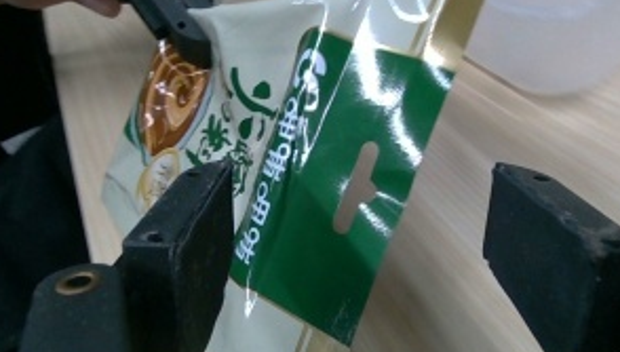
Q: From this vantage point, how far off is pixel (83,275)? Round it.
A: 7 centimetres
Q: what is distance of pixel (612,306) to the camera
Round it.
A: 7 centimetres
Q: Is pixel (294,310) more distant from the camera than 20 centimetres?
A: no
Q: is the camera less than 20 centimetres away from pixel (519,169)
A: yes
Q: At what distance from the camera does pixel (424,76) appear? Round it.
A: 11 centimetres
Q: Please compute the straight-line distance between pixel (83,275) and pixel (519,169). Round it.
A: 8 centimetres
